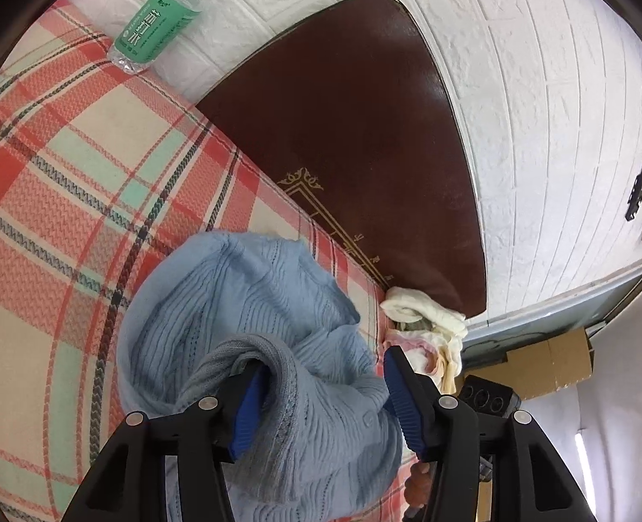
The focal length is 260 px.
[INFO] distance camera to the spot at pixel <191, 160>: 8.3 in
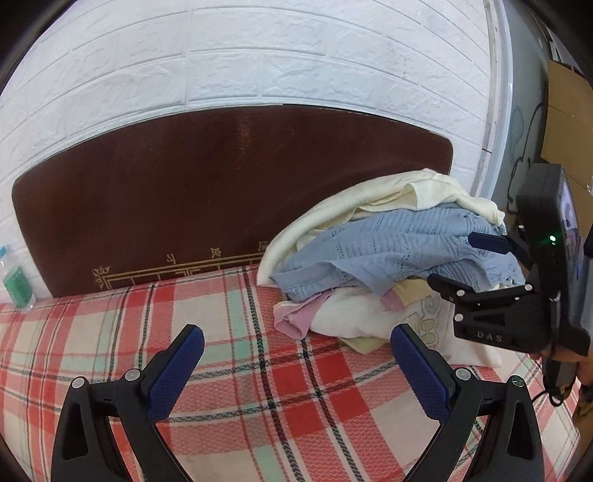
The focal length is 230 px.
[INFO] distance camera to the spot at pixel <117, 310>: 10.2 in
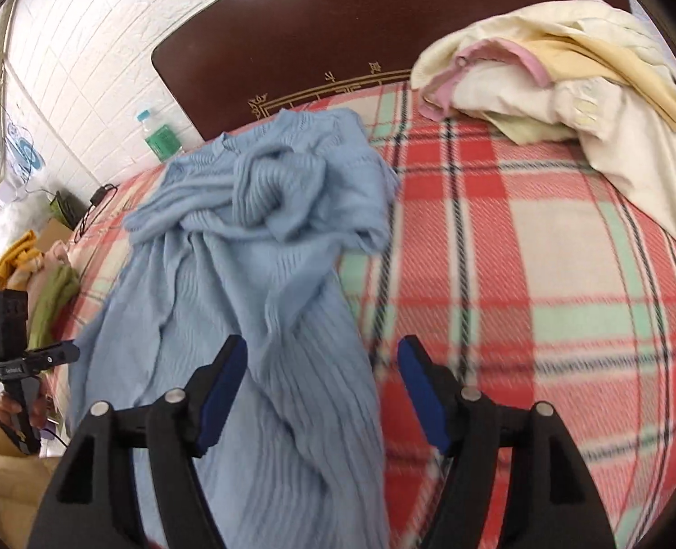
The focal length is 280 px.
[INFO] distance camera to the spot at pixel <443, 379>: 3.2 in
